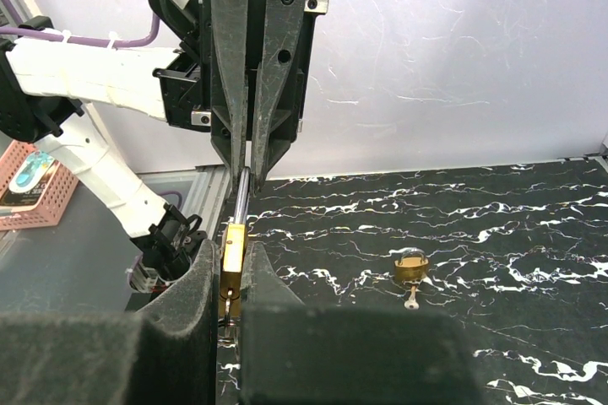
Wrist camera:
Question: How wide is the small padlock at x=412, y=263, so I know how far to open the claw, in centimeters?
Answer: 4.9 cm

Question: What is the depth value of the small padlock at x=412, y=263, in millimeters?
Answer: 546 mm

